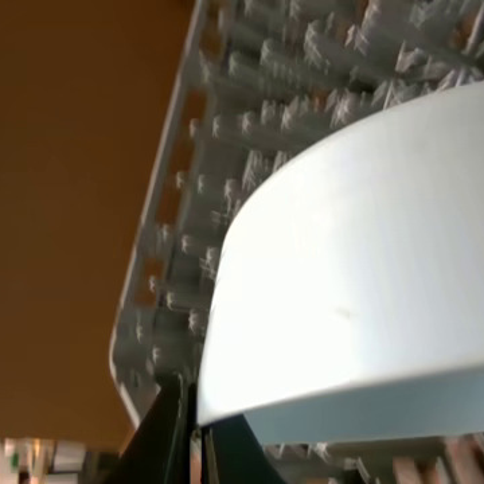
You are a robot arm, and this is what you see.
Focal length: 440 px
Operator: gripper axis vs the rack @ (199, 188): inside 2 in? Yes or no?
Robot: No.
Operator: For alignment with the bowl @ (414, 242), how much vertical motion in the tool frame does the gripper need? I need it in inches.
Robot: Up: 1.6 in.
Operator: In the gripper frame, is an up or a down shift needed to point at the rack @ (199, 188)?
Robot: Down.
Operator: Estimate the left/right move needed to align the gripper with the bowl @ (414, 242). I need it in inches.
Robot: Right: 1.4 in.
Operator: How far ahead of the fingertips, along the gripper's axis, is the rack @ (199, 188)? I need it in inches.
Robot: 15.0 in.
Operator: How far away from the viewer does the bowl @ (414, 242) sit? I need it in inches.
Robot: 2.7 in.
